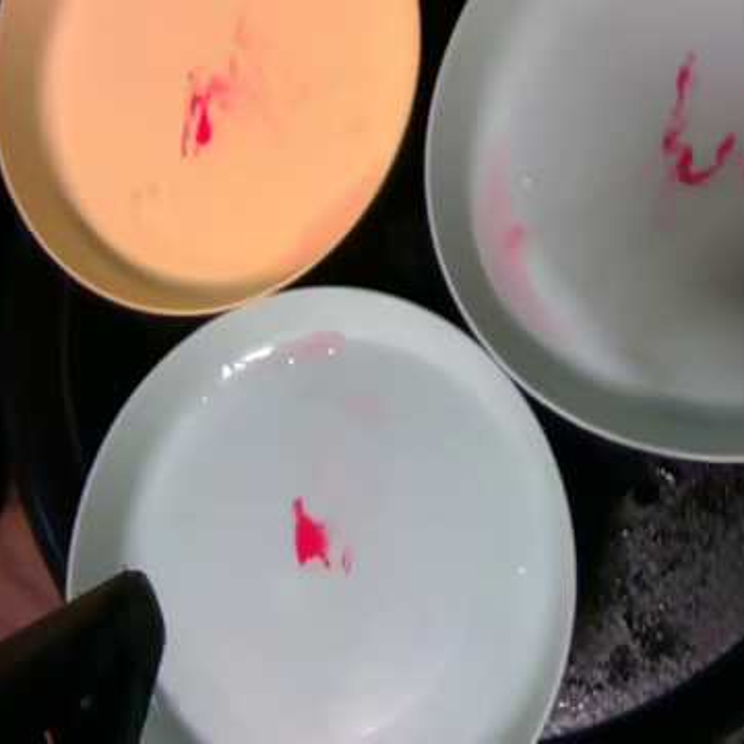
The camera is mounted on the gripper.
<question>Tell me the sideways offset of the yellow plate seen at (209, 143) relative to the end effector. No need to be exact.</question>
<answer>Probably 10 centimetres to the left.</answer>
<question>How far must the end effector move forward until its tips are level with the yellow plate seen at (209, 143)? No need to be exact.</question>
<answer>Close to 20 centimetres.</answer>
